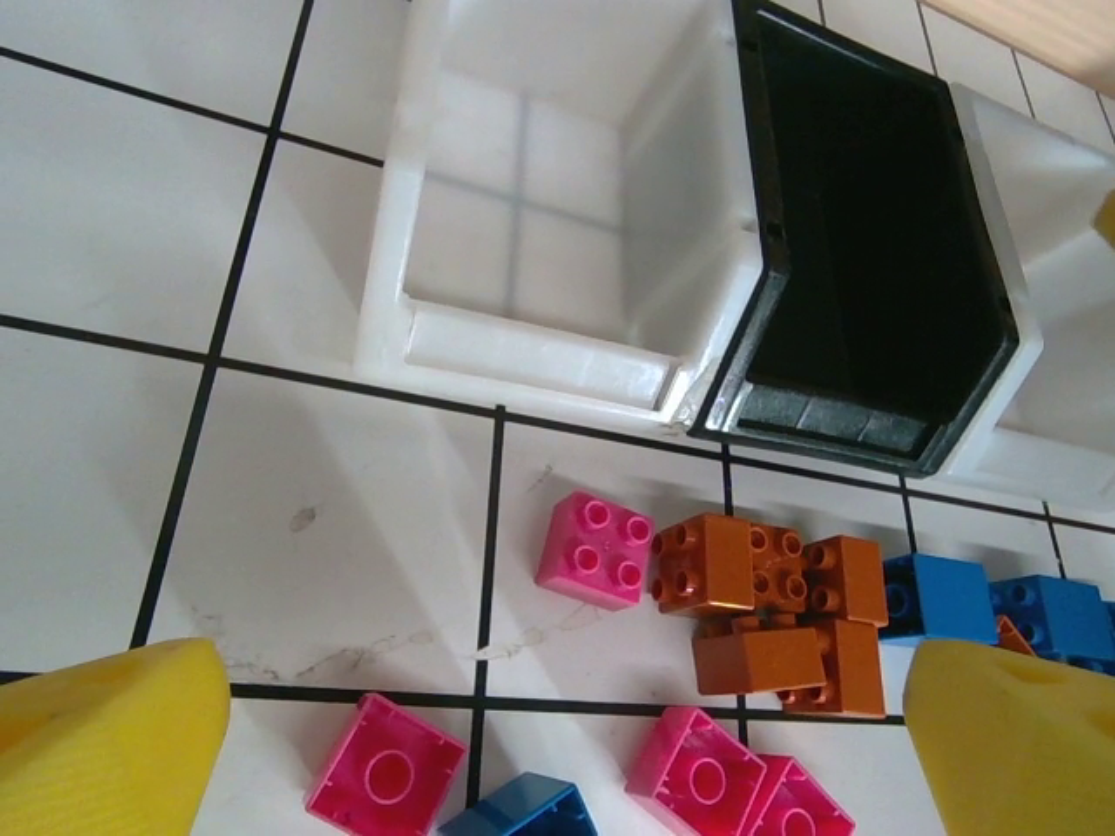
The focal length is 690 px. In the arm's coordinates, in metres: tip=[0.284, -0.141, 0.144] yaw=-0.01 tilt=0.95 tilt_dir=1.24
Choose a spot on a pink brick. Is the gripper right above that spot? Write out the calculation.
Pink brick: at (596, 547)
Where the gripper would land: (396, 699)
Offset right in the image ≈ 0.063 m
Offset up in the image ≈ 0.049 m
Image right, in the arm's axes = (cos(yaw), sin(yaw)) = (cos(-0.01), sin(-0.01)) = (1.000, -0.010)
Image up, in the arm's axes = (-sin(yaw), cos(yaw)) = (0.010, 1.000)
Move = offset right × image right + offset up × image up = 0.063 × (1.000, -0.010) + 0.049 × (0.010, 1.000) = (0.063, 0.048) m
Target = tip + move = (0.284, -0.141) + (0.063, 0.048) = (0.347, -0.093) m
Distance to move = √(0.063² + 0.048²) = 0.079 m
Lined up (within 0.02 m)? 0.079 ≥ 0.02, so no
